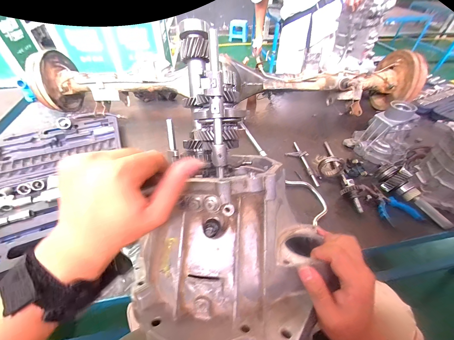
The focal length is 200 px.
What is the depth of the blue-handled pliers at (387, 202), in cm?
56.1
